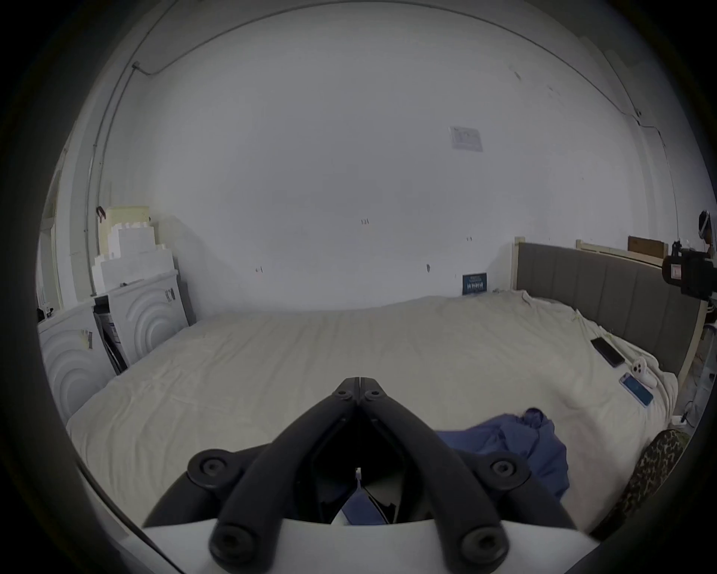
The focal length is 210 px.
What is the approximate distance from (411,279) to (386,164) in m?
0.66

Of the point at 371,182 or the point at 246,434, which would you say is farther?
the point at 371,182

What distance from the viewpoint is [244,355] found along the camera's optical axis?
69.1 cm

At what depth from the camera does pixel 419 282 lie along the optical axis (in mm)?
1185

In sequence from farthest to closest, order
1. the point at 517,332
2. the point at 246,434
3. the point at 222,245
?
the point at 222,245 → the point at 517,332 → the point at 246,434

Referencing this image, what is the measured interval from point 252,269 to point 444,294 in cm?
116.1

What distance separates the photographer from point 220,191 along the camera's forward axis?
41.04 inches

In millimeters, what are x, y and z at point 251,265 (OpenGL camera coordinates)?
(-639, 134, -1154)

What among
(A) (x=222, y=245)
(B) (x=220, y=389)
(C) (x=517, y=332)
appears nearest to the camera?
(B) (x=220, y=389)

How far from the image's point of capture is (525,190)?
103.8cm

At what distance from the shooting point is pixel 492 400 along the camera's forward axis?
1.275ft

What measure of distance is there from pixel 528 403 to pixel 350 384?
52.1 cm

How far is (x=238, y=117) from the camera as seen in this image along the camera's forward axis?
91.9 cm

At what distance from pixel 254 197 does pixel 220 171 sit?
0.33m

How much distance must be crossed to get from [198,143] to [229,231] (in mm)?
739

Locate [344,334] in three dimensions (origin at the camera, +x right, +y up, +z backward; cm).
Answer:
(-5.8, -18.7, -82.7)

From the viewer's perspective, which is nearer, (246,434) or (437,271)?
(246,434)

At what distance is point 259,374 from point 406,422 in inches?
25.41

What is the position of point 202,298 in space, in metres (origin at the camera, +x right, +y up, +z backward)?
(-1.084, -0.072, -1.203)

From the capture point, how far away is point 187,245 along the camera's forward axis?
1.12m

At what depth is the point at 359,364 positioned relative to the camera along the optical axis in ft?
2.01

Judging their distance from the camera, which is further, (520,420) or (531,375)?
(531,375)

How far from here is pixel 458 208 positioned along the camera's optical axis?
1.08m
